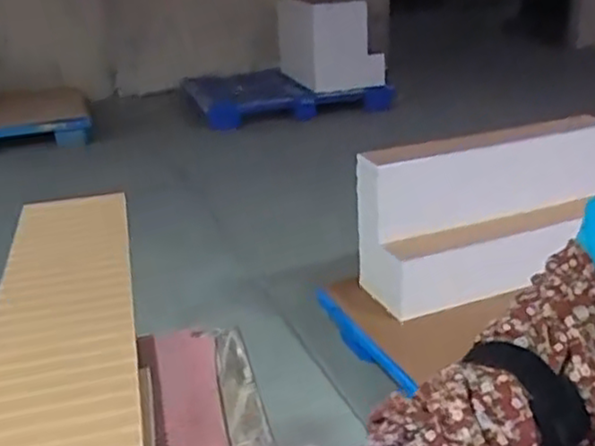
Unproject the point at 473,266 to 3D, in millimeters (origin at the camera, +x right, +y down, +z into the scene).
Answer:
(416, 103, 1640)

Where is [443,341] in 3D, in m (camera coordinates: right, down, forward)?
(0.368, 0.300, 1.755)

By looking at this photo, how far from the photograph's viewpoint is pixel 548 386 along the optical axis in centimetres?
33.7

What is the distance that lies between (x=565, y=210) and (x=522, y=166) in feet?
0.50

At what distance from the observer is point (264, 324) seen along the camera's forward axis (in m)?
1.80

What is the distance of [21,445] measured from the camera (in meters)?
0.58

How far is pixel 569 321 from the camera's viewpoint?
35.8 centimetres

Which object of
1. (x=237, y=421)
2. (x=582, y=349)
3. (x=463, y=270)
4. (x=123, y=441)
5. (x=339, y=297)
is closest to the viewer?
(x=582, y=349)

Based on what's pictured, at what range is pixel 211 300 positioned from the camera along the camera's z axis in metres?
1.94

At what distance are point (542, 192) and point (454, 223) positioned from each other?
9.58 inches

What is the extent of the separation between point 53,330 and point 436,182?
114.9 centimetres

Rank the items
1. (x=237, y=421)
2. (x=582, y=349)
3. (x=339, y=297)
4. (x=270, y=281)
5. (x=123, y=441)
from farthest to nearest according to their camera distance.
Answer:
(x=270, y=281) > (x=339, y=297) > (x=123, y=441) > (x=237, y=421) > (x=582, y=349)

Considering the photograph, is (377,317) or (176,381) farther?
(377,317)

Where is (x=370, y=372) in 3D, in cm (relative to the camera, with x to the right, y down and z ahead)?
(16.7, 34.1, 159.8)

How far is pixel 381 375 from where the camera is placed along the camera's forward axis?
1581 millimetres

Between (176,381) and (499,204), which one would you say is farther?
(499,204)

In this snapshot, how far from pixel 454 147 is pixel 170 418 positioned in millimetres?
1275

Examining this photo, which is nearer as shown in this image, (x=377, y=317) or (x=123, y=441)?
(x=123, y=441)

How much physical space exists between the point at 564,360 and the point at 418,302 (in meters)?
1.28

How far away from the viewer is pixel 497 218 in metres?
1.69

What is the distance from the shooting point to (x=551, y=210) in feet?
5.56

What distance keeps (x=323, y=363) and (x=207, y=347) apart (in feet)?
3.57

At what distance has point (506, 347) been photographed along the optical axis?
1.186 feet
